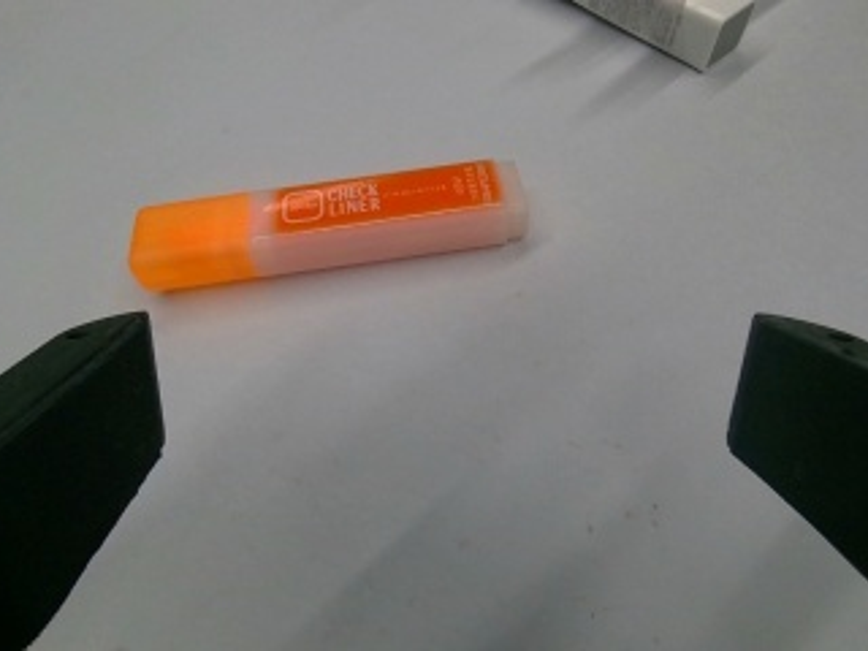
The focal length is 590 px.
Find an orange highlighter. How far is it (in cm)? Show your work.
Pixel: (242, 237)
Opposite edges: (131, 252), (524, 197)
Apparent span = √((524 − 131)² + (252 − 197)²) = 397 px
True span ≈ 11.6 cm
Distance = focal length × true span ÷ apparent span = 590 × 11.6 ÷ 397 = 17.2 cm
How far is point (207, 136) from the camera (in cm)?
22.4
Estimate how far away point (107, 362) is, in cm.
7.5
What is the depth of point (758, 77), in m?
0.202
